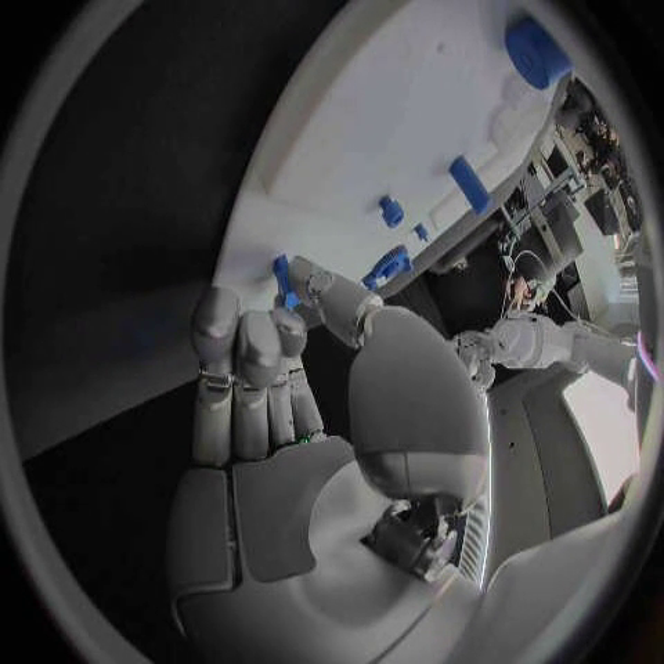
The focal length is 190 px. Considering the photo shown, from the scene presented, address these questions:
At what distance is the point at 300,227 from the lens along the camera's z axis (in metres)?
0.102

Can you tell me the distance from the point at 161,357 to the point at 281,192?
16.3 cm

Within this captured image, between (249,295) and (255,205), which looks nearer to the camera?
(255,205)

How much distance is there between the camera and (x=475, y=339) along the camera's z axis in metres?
0.271

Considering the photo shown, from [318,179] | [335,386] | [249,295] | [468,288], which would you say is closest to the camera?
[318,179]

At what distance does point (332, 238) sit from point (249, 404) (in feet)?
0.349

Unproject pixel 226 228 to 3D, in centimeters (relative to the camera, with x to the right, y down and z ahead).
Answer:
(-5.1, -4.2, 8.1)

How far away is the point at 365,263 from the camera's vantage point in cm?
22.6

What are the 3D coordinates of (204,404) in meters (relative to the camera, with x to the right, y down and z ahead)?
(-0.056, 0.027, 0.071)

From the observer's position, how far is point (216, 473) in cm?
6.4

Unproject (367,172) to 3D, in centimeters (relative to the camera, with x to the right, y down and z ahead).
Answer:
(1.8, -5.8, 7.2)

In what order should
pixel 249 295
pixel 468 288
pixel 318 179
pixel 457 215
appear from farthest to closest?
pixel 468 288 > pixel 457 215 > pixel 249 295 > pixel 318 179

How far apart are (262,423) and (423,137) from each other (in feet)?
0.456

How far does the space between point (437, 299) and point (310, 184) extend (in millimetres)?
3165

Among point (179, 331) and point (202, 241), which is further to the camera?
point (179, 331)

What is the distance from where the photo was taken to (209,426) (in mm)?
71

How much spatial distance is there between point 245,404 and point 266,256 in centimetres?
7.0

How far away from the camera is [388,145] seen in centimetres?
6.2

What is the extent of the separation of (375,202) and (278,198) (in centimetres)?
6.2

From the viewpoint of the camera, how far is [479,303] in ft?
7.706

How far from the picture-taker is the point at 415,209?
6.20 inches

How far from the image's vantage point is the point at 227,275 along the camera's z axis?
10.0 centimetres

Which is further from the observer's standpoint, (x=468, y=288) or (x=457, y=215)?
(x=468, y=288)
